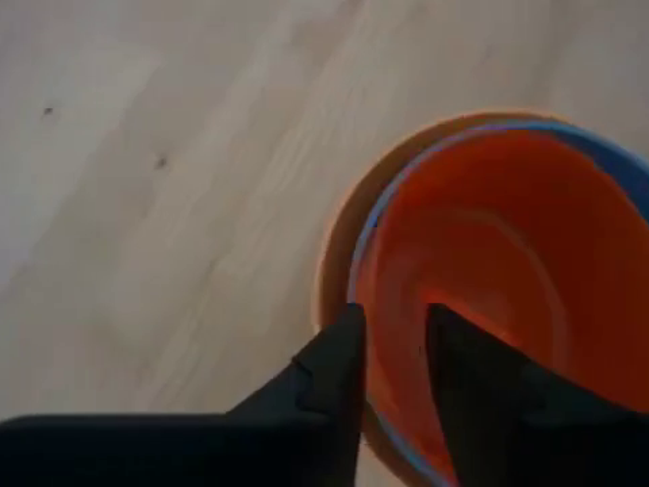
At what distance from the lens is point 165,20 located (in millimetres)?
272

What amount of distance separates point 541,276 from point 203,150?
0.637 feet

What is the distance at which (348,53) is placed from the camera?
0.874 feet

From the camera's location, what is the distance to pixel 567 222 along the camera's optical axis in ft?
0.63

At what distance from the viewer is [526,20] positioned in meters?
0.27

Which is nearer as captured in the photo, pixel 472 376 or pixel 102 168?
pixel 472 376

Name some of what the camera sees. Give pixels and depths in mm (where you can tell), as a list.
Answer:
- orange bowl (333, 257)
- red-orange bowl (517, 257): 212 mm

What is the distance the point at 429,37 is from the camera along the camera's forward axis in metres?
0.27

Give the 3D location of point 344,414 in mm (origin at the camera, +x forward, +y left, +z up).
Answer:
(63, -3, -25)

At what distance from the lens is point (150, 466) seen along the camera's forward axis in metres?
0.04

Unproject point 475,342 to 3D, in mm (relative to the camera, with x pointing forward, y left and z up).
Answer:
(80, -28, -19)

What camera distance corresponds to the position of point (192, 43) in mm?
268

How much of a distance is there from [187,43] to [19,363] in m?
0.20

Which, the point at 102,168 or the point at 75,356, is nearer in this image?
the point at 75,356

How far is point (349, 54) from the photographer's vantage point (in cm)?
26.6

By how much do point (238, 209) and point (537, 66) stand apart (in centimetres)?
20.3

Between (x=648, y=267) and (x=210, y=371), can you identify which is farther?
(x=210, y=371)

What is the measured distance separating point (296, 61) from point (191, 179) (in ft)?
0.31
